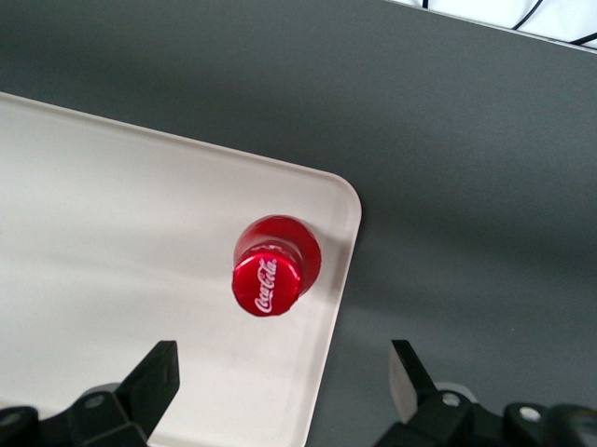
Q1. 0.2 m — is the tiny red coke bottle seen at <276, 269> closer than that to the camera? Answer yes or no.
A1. Yes.

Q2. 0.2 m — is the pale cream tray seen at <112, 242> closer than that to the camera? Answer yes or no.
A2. No.

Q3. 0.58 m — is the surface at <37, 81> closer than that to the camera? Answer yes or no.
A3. Yes.

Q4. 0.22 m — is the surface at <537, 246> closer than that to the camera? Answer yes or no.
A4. No.

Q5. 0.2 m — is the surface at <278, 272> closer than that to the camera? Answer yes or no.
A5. Yes.

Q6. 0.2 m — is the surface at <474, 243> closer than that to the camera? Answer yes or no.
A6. No.

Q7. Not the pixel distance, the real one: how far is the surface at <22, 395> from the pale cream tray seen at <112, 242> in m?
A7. 0.156

